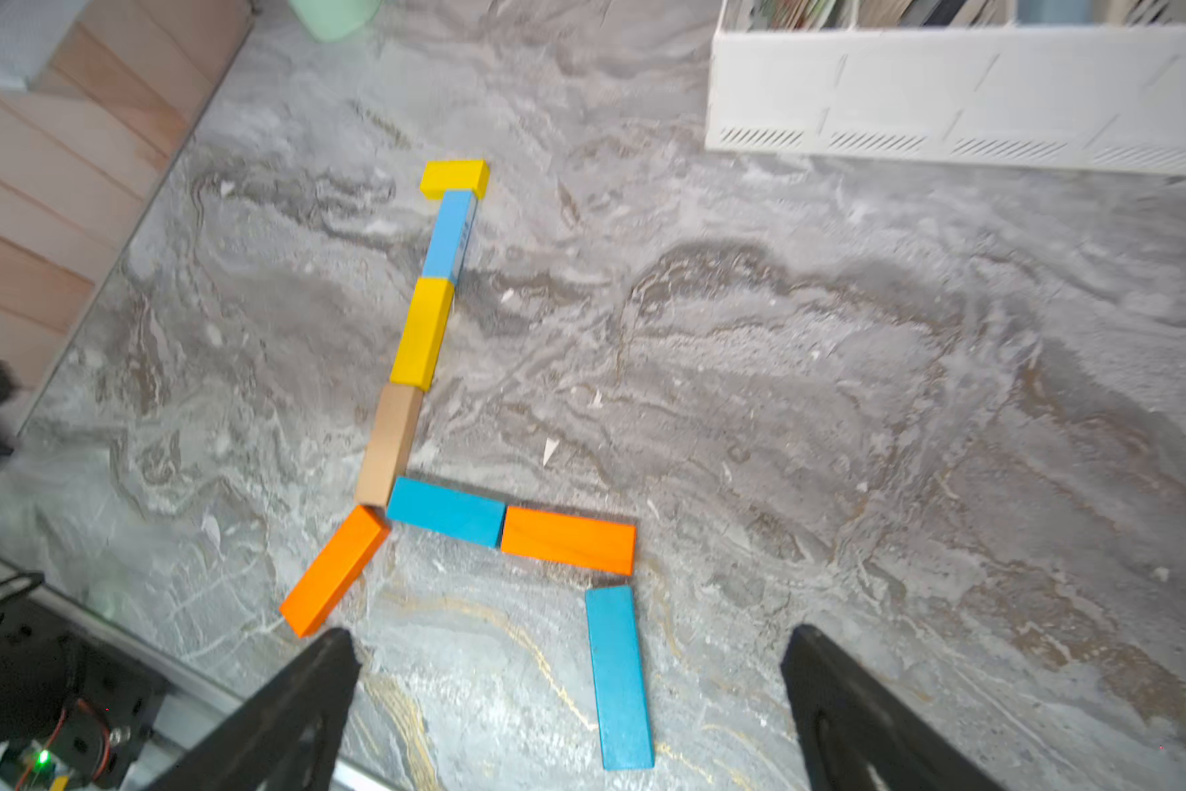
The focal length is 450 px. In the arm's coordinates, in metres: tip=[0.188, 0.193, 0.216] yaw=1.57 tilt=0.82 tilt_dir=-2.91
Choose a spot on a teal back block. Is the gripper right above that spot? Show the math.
Teal back block: at (446, 511)
Going straight down, the gripper lands at: (654, 591)
Offset right in the picture ~ -0.145 m
Offset up in the picture ~ 0.049 m
Picture right, in the arm's axes = (cos(yaw), sin(yaw)) = (cos(1.57), sin(1.57)) = (0.001, 1.000)
Picture up, in the arm's axes = (-sin(yaw), cos(yaw)) = (-1.000, 0.001)
Move = offset right * picture right + offset up * picture up = -0.145 * (0.001, 1.000) + 0.049 * (-1.000, 0.001) = (-0.049, -0.145) m
New position = tip + move = (0.188, 0.193) + (-0.049, -0.145) = (0.139, 0.048) m
Distance to move = sqrt((-0.049)**2 + (-0.145)**2) = 0.153 m
Lined up (within 0.02 m)? 0.153 >= 0.02, so no
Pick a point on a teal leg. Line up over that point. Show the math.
Teal leg: at (619, 677)
Going straight down, the gripper lands at: (654, 591)
Offset right in the picture ~ -0.022 m
Offset up in the picture ~ -0.045 m
Picture right, in the arm's axes = (cos(yaw), sin(yaw)) = (cos(1.57), sin(1.57)) = (0.001, 1.000)
Picture up, in the arm's axes = (-sin(yaw), cos(yaw)) = (-1.000, 0.001)
Move = offset right * picture right + offset up * picture up = -0.022 * (0.001, 1.000) + (-0.045) * (-1.000, 0.001) = (0.045, -0.022) m
New position = tip + move = (0.188, 0.193) + (0.045, -0.022) = (0.233, 0.171) m
Distance to move = sqrt(0.045**2 + (-0.022)**2) = 0.050 m
Lined up before moving (within 0.02 m)? 0.050 >= 0.02, so no
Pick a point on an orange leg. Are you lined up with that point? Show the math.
Orange leg: at (333, 571)
Going straight down, the gripper lands at: (654, 591)
Offset right in the picture ~ -0.232 m
Offset up in the picture ~ 0.009 m
Picture right, in the arm's axes = (cos(yaw), sin(yaw)) = (cos(1.57), sin(1.57)) = (0.001, 1.000)
Picture up, in the arm's axes = (-sin(yaw), cos(yaw)) = (-1.000, 0.001)
Move = offset right * picture right + offset up * picture up = -0.232 * (0.001, 1.000) + 0.009 * (-1.000, 0.001) = (-0.009, -0.232) m
New position = tip + move = (0.188, 0.193) + (-0.009, -0.232) = (0.179, -0.039) m
Distance to move = sqrt((-0.009)**2 + (-0.232)**2) = 0.232 m
Lined up (within 0.02 m)? 0.232 >= 0.02, so no
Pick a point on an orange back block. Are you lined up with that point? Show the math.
Orange back block: at (568, 539)
Going straight down, the gripper lands at: (654, 591)
Offset right in the picture ~ -0.054 m
Offset up in the picture ~ 0.030 m
Picture right, in the arm's axes = (cos(yaw), sin(yaw)) = (cos(1.57), sin(1.57)) = (0.001, 1.000)
Picture up, in the arm's axes = (-sin(yaw), cos(yaw)) = (-1.000, 0.001)
Move = offset right * picture right + offset up * picture up = -0.054 * (0.001, 1.000) + 0.030 * (-1.000, 0.001) = (-0.030, -0.054) m
New position = tip + move = (0.188, 0.193) + (-0.030, -0.054) = (0.158, 0.139) m
Distance to move = sqrt((-0.030)**2 + (-0.054)**2) = 0.062 m
Lined up (within 0.02 m)? 0.062 >= 0.02, so no
